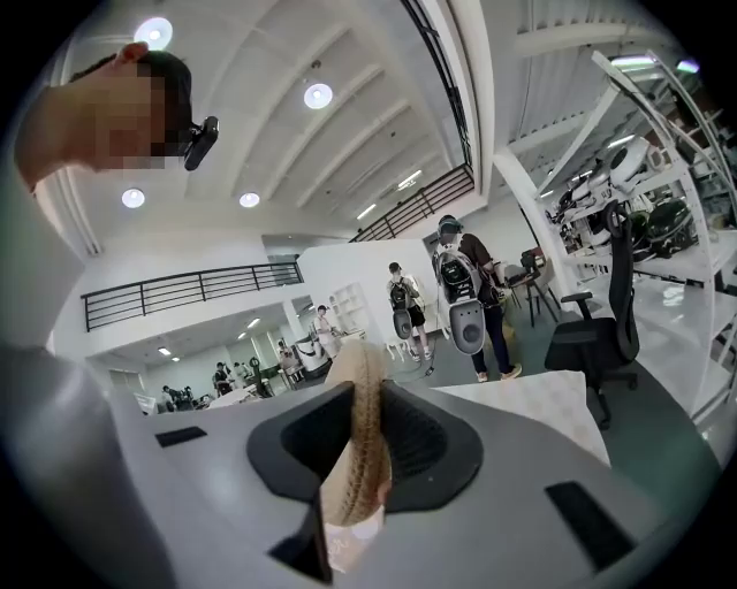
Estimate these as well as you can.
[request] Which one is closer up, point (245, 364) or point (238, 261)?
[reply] Depth-wise, of point (245, 364) and point (238, 261), the nearer is point (238, 261).
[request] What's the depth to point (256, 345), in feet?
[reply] From where the picture was taken, point (256, 345) is about 25.1 ft away.
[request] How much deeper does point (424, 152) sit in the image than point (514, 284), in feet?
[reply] The extra depth of point (424, 152) over point (514, 284) is 10.1 ft.
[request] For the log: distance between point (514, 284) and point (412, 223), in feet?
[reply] Measured in 3D, the distance from point (514, 284) to point (412, 223) is 10.9 ft.
